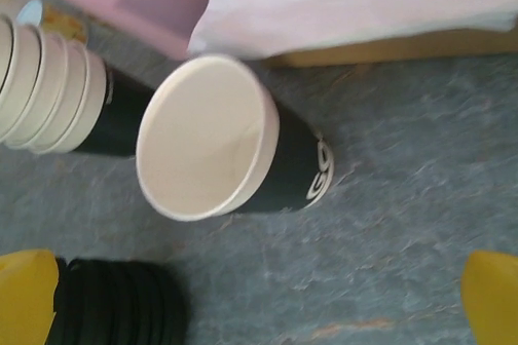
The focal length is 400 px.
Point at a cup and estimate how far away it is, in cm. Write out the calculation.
Position in the image: (221, 148)
Edge pixels: (137, 144), (310, 127)
Apparent size = sqrt((310 - 137)^2 + (144 - 127)^2) = 174 px
True size ≈ 10.2 cm
Depth = focal length * true size / apparent size = 400 * 10.2 / 174 = 23.4 cm
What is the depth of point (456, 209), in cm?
23.0
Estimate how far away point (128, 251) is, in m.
0.37
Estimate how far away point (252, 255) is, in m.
0.30
